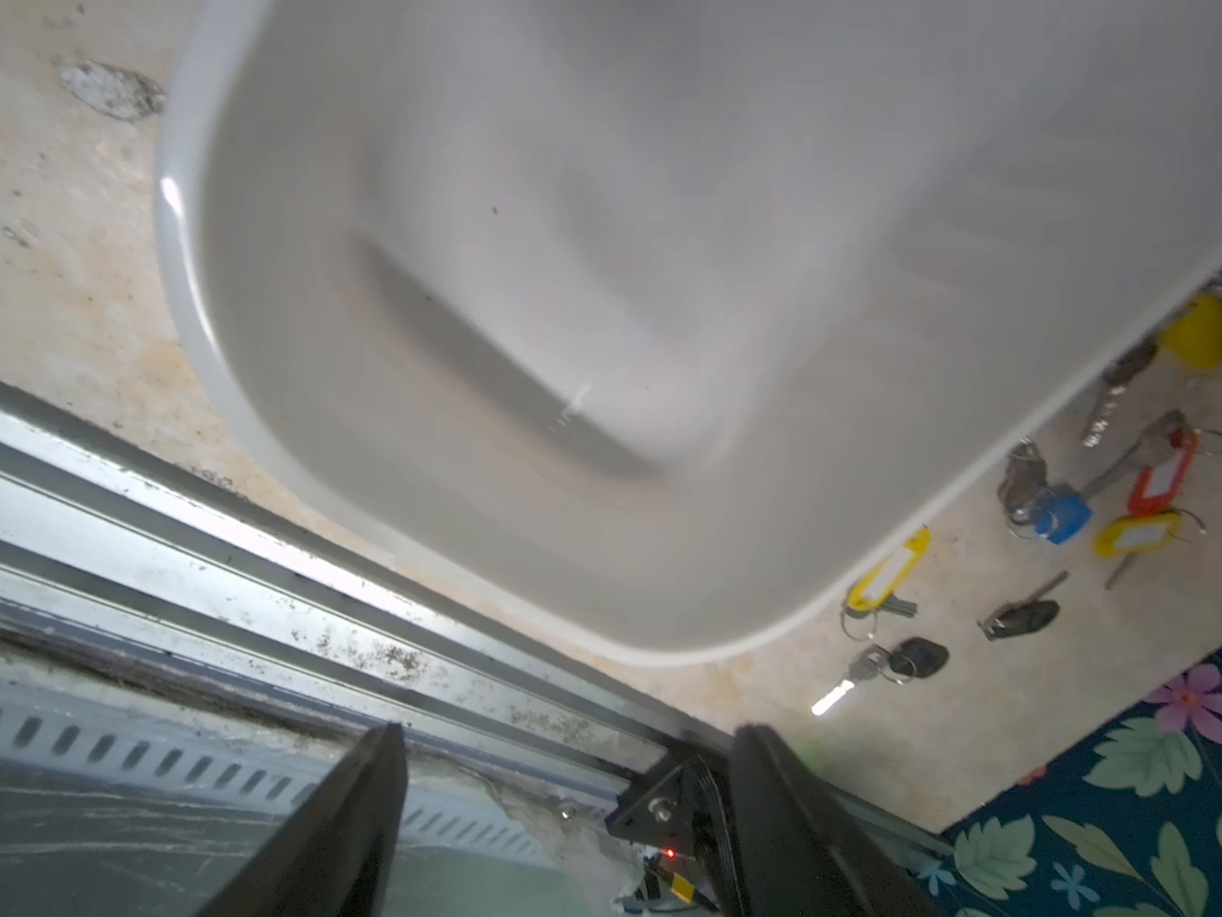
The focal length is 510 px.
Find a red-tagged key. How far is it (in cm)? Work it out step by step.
Location: (1160, 482)
Edges: (1144, 515), (1182, 429)
Apparent span = √((1182 - 1144)² + (515 - 429)²) = 94 px
Actual span ≈ 5.0 cm
Depth = focal length × actual span / apparent span = 510 × 5.0 / 94 = 27.1 cm
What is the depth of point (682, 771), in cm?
27.4
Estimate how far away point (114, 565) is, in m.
0.159
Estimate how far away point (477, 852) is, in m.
0.285
